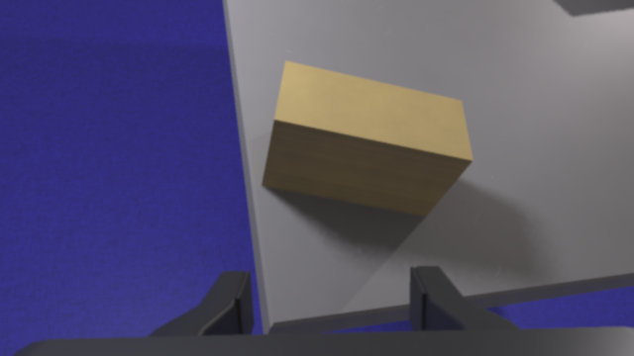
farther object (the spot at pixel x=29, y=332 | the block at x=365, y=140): The spot at pixel x=29, y=332.
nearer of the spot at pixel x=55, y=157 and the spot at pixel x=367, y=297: The spot at pixel x=367, y=297.
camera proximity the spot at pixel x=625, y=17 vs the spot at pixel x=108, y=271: The spot at pixel x=625, y=17.
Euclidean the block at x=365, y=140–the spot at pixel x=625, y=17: 506 mm.
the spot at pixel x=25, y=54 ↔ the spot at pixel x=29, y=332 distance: 867 mm.
